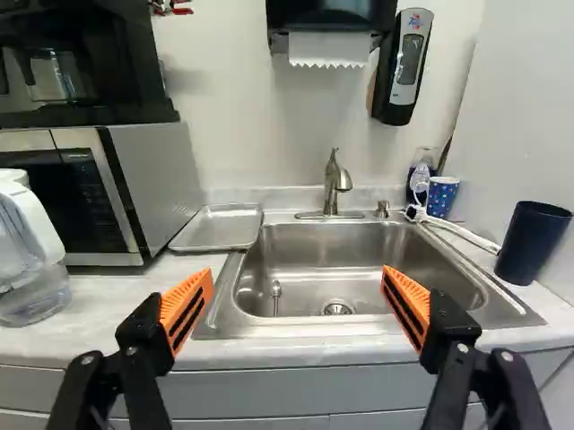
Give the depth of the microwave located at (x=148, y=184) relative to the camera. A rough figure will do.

50 centimeters from the camera.

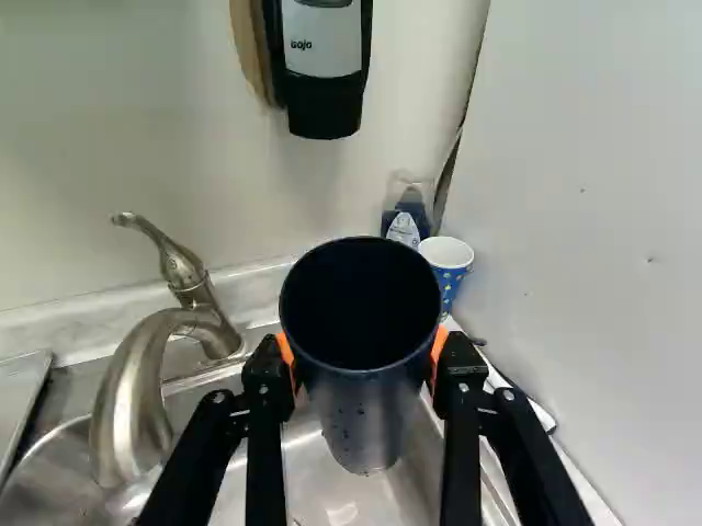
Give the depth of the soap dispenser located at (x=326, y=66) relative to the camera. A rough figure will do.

26 centimeters from the camera.

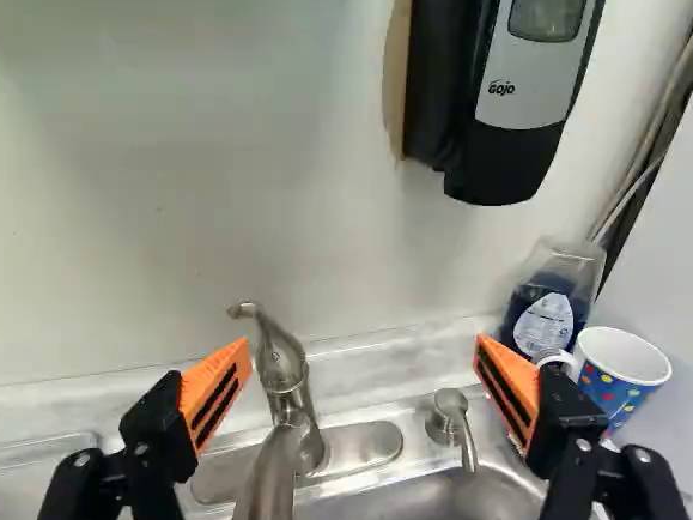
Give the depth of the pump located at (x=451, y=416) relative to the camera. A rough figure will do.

34 centimeters from the camera.

